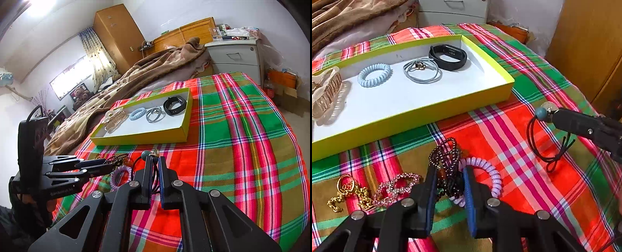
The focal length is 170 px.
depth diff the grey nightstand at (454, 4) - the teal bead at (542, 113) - 0.565 m
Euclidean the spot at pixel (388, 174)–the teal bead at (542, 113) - 0.155 m
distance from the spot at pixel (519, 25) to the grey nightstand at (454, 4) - 0.627 m
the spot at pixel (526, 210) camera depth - 0.137 m
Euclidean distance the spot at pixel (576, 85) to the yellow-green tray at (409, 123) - 1.038 m
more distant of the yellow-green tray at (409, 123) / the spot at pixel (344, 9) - the spot at pixel (344, 9)
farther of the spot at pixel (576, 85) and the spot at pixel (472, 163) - the spot at pixel (576, 85)
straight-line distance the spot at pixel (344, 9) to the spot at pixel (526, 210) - 1.193 m
